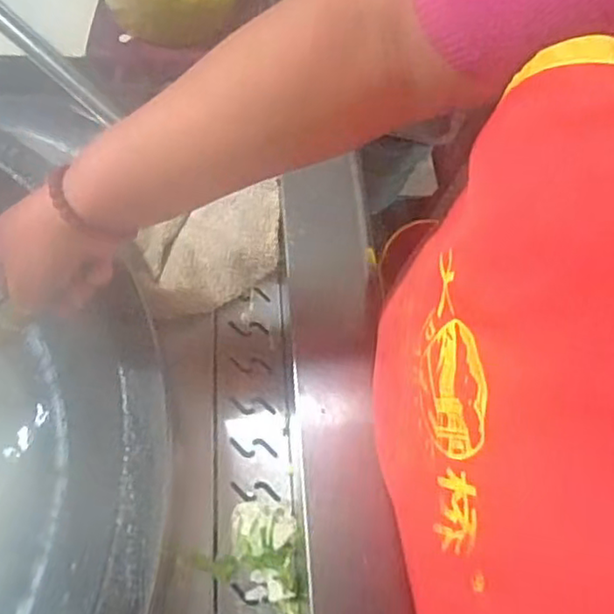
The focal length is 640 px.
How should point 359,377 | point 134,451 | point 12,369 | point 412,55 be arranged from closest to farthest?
point 412,55 → point 134,451 → point 359,377 → point 12,369

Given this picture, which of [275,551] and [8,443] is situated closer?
[275,551]

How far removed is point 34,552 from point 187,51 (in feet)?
1.521

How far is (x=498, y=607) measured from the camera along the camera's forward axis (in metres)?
0.262

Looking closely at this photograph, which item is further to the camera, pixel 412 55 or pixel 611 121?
pixel 412 55

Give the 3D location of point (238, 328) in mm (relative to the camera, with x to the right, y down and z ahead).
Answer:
(-61, 17, 556)

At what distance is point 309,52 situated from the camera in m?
0.317

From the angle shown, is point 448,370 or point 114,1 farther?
point 114,1

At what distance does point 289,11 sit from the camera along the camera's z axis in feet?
1.046

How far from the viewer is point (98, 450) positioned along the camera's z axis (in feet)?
1.676

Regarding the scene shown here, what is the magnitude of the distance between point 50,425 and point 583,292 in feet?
1.558

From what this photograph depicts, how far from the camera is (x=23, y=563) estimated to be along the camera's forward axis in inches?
20.31

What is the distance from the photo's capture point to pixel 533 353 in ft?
0.802

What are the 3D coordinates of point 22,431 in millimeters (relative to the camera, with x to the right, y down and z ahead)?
(-256, 111, 562)

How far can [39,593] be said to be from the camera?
19.31 inches

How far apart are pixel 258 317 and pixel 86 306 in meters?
0.178

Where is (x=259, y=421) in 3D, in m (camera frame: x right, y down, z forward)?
(-0.041, 0.089, 0.530)

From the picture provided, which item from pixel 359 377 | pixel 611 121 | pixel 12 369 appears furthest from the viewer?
pixel 12 369

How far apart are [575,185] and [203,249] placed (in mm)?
376

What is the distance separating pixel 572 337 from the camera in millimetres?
224

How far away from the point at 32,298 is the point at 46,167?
0.162 meters

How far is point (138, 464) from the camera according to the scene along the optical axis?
44.5 centimetres

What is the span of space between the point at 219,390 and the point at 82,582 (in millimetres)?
168
